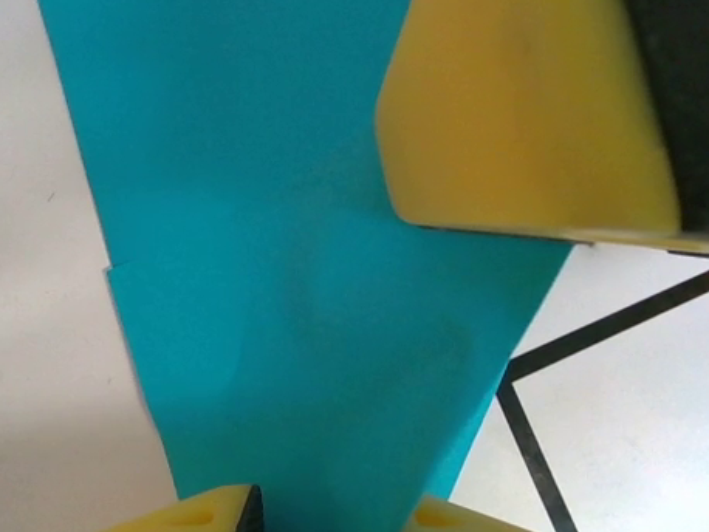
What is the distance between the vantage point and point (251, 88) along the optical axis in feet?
0.372

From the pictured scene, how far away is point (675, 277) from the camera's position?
13.0cm

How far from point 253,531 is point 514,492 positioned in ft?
0.166

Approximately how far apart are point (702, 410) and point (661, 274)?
28 millimetres

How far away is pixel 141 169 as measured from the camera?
106 millimetres

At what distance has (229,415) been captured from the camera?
0.098 m

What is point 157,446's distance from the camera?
0.315ft

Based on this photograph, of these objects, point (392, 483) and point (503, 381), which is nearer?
point (392, 483)

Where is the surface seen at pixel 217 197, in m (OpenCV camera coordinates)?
(-0.024, -0.012, 0.107)

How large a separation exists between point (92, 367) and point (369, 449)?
0.153 ft

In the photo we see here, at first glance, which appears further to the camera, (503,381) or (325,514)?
(503,381)

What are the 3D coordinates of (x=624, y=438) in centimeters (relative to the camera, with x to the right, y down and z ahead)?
(5.1, 3.3, 11.8)

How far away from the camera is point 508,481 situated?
0.360 ft

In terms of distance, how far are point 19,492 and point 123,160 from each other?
5.7 centimetres

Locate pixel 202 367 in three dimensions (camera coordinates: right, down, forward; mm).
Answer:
(-25, 17, 100)

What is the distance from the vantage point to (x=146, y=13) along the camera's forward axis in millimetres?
113

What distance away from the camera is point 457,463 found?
0.356ft

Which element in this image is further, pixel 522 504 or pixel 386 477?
pixel 522 504

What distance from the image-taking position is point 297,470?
0.095 metres

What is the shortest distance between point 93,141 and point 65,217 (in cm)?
1.5

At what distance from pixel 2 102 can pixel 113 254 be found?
0.034 metres
